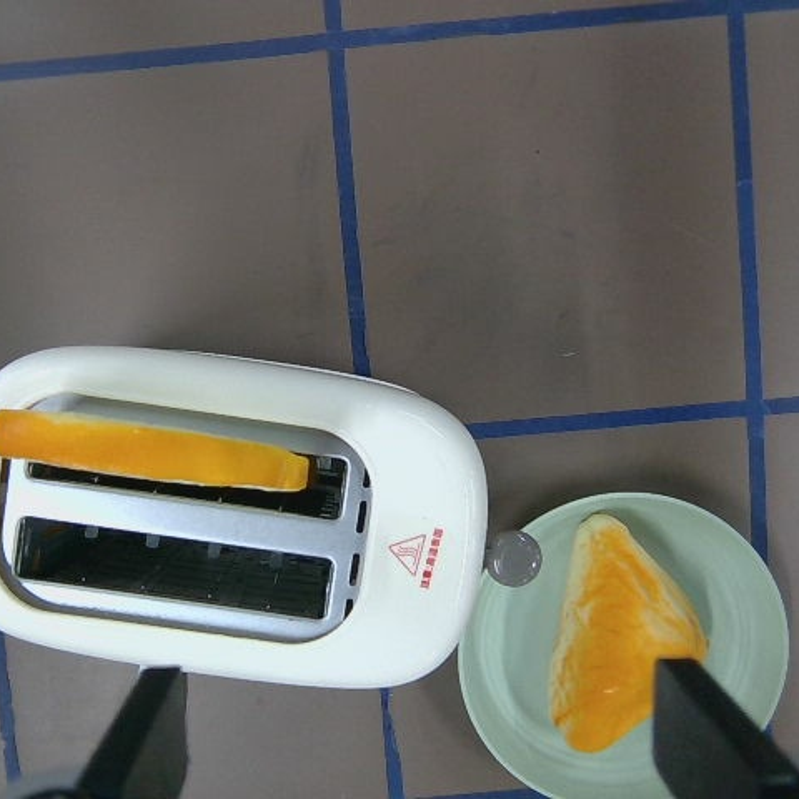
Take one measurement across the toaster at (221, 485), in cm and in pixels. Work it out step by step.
Real span ≈ 13.0 cm
Edge pixels: (198, 671), (238, 359)
Span in pixels = √((238 - 198)² + (671 - 359)²) = 315 px
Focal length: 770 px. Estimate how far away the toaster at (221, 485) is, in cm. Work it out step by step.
Distance = focal length · real span / span in pixels = 770 · 13.0 / 315 = 31.8 cm
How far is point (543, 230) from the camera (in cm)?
46.6
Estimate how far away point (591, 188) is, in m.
0.464
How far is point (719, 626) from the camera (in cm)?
48.2
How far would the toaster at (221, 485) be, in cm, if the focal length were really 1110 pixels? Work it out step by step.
Distance = focal length · real span / span in pixels = 1110 · 13.0 / 315 = 45.8 cm
